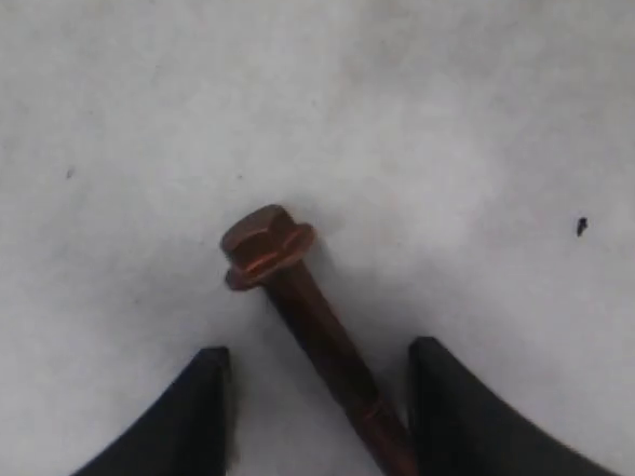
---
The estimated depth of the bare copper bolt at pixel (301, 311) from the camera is 10.8cm.
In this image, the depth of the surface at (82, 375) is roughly 11.9cm.
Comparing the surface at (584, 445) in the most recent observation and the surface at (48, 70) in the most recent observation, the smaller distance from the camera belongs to the surface at (48, 70) in the most recent observation.
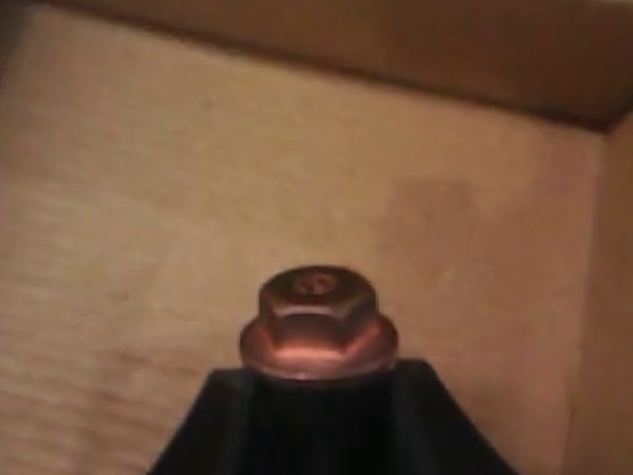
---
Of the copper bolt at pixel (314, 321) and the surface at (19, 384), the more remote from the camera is the surface at (19, 384).
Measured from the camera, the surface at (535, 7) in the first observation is 9.9cm away.
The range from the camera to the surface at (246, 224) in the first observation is 10.4cm.
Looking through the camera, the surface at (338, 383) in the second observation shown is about 10.4cm away.
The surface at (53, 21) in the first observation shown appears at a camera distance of 9.9cm.
